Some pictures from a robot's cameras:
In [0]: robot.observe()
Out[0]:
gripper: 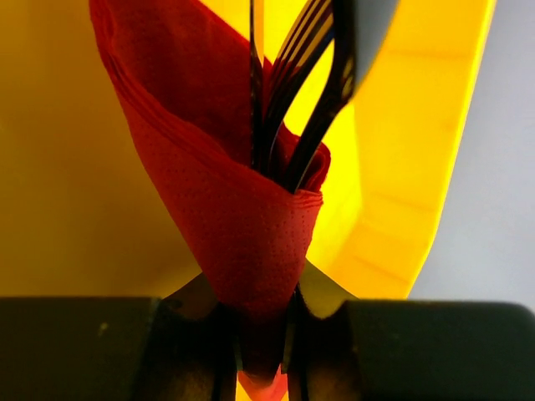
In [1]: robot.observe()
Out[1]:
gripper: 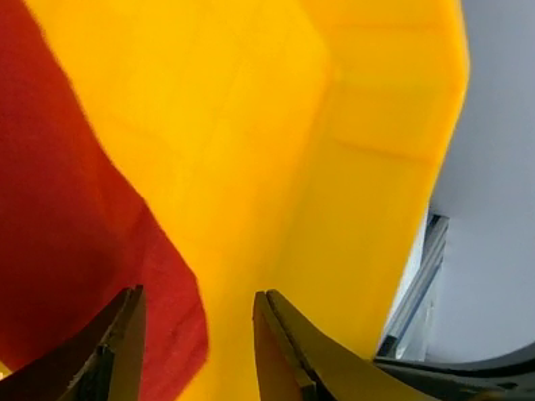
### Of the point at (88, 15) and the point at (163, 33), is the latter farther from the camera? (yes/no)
yes

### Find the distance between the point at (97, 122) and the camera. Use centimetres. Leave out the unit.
14.6

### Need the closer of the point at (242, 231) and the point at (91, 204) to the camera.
point at (91, 204)

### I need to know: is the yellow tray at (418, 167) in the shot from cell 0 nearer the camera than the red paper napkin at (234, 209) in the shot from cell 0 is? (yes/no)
no

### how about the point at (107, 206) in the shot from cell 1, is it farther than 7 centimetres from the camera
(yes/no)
yes

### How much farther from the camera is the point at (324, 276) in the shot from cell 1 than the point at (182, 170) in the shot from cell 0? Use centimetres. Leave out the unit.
18.3

